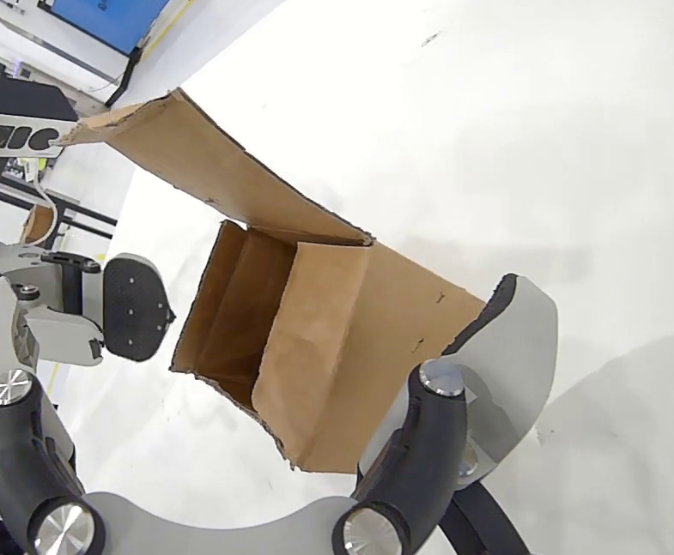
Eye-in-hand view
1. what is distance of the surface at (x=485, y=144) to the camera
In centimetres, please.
~22.0 centimeters.
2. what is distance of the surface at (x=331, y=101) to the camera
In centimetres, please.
~31.8 centimeters.
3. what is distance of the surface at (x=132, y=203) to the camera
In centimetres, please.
~60.4 centimeters.
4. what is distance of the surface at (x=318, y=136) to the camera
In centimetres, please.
~31.7 centimeters.
